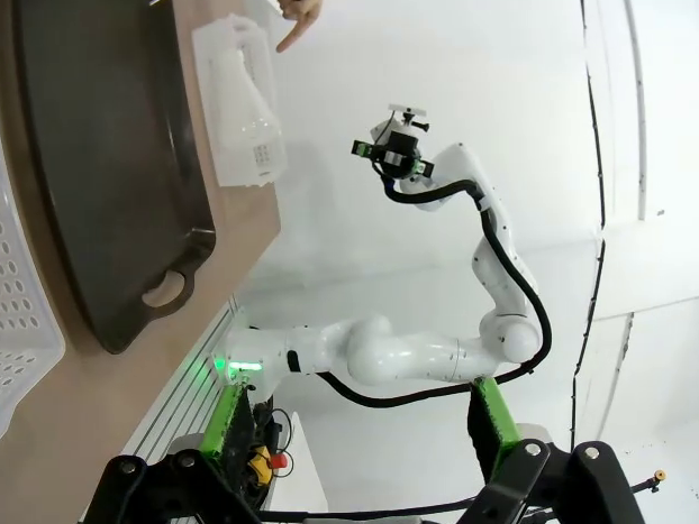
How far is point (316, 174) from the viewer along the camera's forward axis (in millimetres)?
1513

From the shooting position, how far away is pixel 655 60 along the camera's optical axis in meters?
1.094

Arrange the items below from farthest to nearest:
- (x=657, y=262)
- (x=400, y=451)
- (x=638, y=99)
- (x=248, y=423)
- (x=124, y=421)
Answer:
(x=400, y=451) → (x=657, y=262) → (x=638, y=99) → (x=124, y=421) → (x=248, y=423)

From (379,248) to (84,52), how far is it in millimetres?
1385

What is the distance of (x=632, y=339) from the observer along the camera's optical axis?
1.547 meters

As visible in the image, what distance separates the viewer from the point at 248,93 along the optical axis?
0.579 m

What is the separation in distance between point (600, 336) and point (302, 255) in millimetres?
1374

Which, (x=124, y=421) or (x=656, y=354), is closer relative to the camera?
(x=124, y=421)

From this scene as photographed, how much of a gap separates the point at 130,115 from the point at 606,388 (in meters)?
2.143

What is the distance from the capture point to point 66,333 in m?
0.277

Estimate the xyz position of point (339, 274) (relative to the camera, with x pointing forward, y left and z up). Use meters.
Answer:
(1.694, 0.040, -0.051)

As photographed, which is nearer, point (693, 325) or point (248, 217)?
point (248, 217)

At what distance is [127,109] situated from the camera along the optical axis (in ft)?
1.257

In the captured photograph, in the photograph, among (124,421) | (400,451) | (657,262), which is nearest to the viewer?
(124,421)

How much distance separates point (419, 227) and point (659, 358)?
139.8 centimetres

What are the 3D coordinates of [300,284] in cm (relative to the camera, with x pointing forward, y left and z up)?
(173.3, 20.9, -9.6)

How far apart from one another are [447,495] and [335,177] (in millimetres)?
1838

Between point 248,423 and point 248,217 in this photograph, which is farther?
point 248,217

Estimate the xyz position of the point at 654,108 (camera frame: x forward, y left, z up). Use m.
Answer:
(1.171, -1.173, 0.595)

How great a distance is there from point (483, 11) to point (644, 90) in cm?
68.3

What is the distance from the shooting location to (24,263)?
0.173m

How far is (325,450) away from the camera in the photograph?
1.955m

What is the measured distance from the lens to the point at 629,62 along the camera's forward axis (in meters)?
1.125
